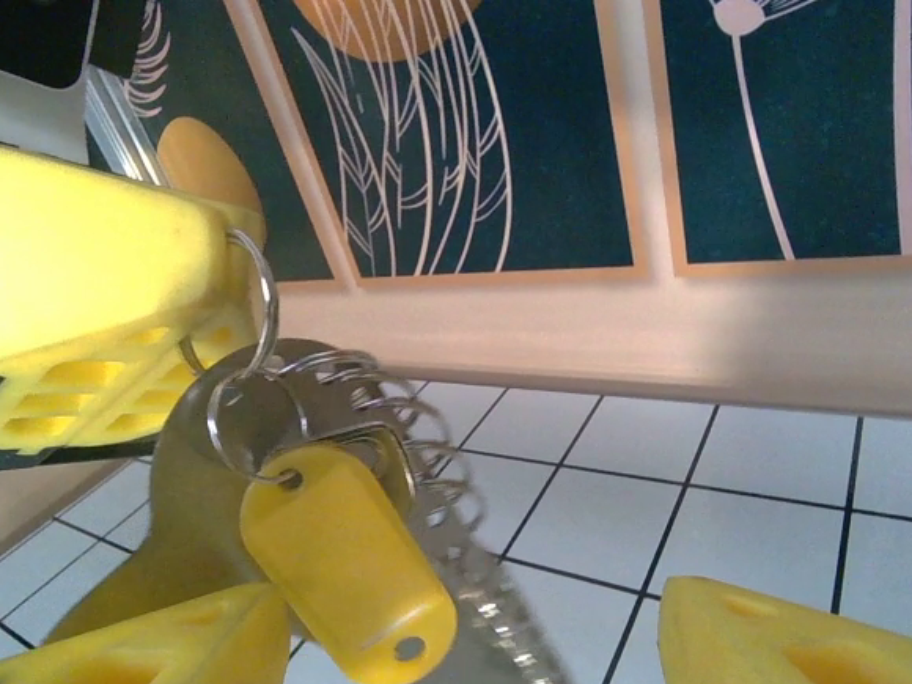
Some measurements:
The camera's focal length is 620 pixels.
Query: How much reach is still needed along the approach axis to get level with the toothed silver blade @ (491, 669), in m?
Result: 0.009 meters
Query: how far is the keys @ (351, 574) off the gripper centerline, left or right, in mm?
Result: 18 millimeters left
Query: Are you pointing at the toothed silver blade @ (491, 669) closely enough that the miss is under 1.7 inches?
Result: yes
